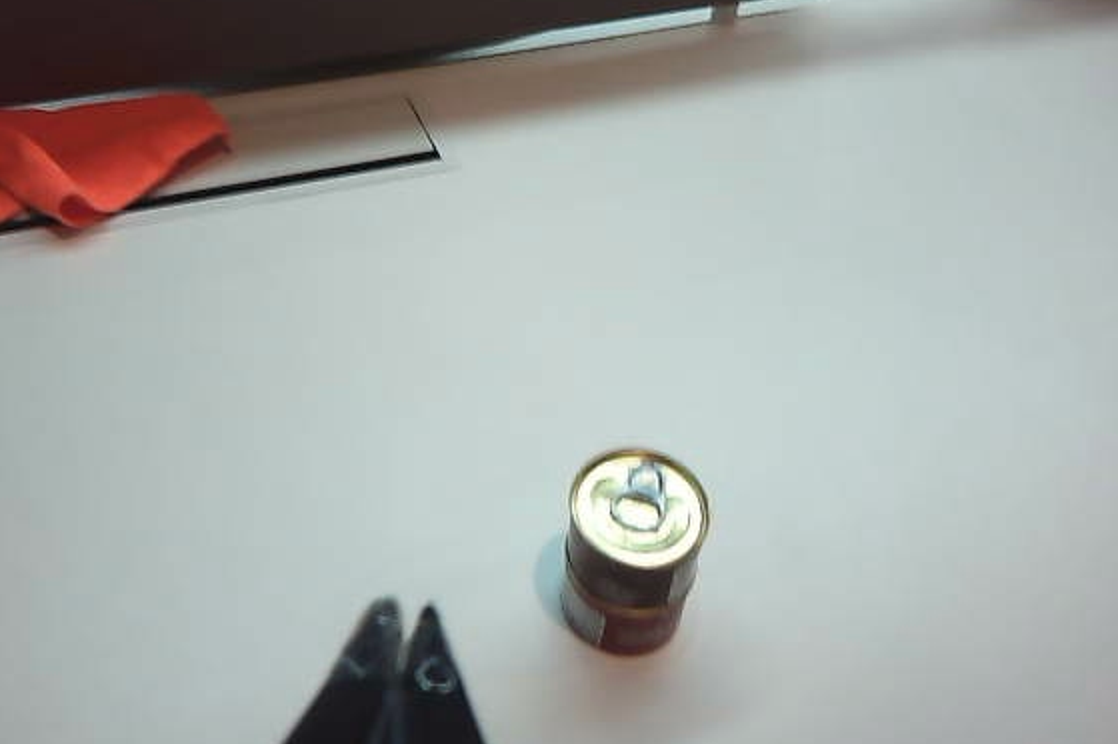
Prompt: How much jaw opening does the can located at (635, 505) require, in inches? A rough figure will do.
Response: 2 inches

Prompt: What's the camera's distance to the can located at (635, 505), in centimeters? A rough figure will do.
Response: 36 centimeters from the camera.

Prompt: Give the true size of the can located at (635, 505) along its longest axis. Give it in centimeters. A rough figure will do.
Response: Looks like 9 centimeters.

